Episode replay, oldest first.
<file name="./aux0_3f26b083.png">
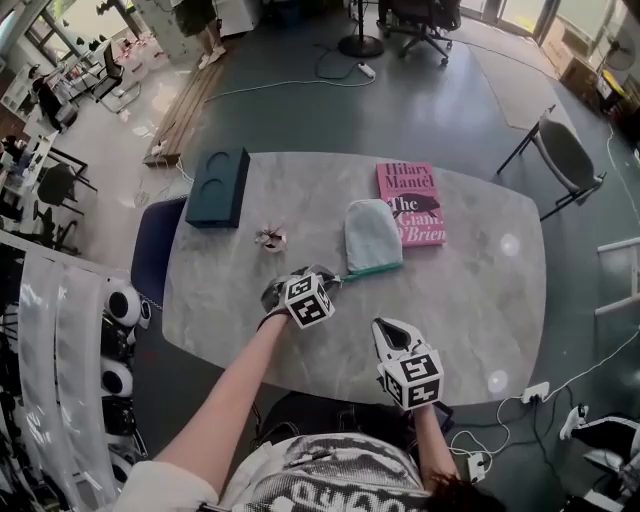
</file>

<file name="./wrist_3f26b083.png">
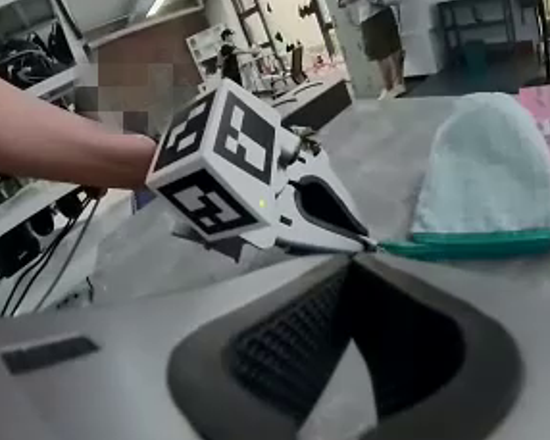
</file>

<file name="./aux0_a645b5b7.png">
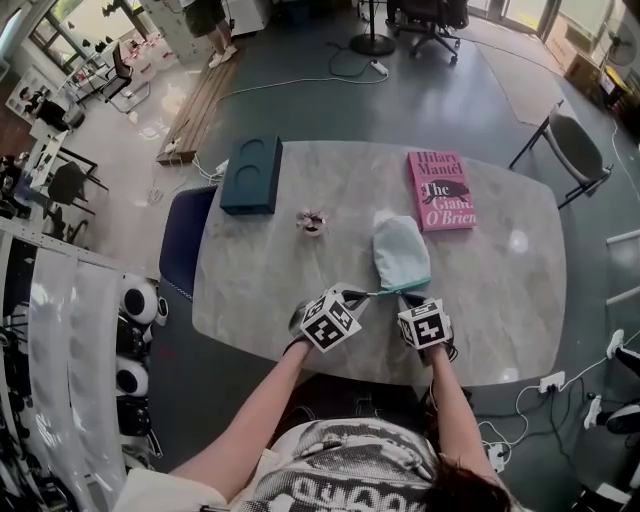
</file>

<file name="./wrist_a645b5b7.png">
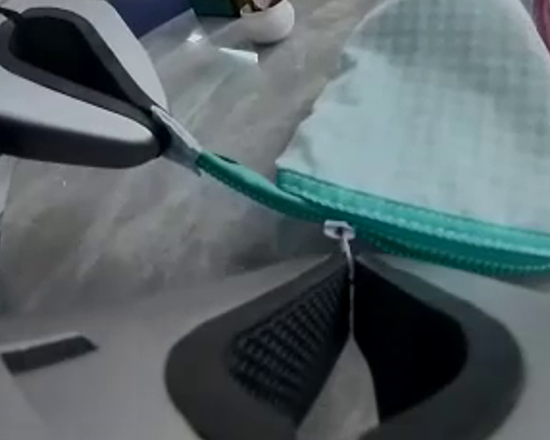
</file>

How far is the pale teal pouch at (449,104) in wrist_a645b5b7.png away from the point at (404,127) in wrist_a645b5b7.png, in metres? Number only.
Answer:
0.03
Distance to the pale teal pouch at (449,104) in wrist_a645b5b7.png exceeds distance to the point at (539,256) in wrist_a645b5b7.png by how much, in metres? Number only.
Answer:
0.03
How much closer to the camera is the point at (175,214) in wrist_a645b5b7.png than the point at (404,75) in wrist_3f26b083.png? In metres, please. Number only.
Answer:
2.48
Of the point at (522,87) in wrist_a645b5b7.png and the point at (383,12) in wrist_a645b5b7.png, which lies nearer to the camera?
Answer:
point at (522,87) in wrist_a645b5b7.png
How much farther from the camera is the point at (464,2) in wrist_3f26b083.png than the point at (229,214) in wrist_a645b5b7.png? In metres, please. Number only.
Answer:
1.65
